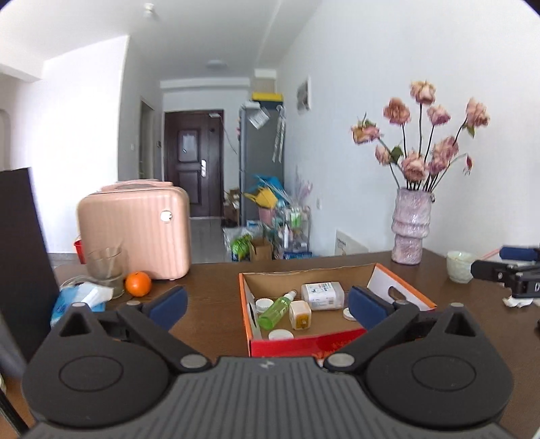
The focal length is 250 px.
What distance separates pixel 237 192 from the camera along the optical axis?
4277 mm

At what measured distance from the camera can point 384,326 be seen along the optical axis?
75mm

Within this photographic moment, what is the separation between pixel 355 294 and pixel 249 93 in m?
4.91

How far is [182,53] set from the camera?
9.085 feet

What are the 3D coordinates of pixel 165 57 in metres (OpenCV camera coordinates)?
(-1.485, -2.406, 2.794)

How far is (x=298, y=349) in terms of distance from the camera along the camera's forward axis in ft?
1.02

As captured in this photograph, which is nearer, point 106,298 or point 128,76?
point 106,298

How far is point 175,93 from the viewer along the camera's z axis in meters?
4.12

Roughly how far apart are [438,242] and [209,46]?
131.82 inches

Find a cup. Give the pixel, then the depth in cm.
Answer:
(458, 266), 54.7 cm

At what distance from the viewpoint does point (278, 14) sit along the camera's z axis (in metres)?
1.81

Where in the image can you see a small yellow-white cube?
(300, 314)

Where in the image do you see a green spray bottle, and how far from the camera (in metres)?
(275, 310), 0.447 metres

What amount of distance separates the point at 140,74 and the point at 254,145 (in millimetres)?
1957

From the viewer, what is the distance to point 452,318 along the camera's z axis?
7.2 centimetres

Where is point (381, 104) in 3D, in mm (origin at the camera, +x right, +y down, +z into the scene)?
(577, -623, 1097)

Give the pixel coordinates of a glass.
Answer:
(106,266)

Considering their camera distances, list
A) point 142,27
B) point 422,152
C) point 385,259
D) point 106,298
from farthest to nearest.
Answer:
point 142,27 > point 422,152 > point 385,259 > point 106,298

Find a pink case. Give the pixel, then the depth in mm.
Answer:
[134, 229], 544 mm

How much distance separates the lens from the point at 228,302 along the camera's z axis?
20.64 inches

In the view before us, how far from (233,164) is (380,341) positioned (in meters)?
4.84

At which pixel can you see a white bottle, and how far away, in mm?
(322, 296), 477 mm

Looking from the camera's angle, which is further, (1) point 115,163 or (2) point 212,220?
(2) point 212,220
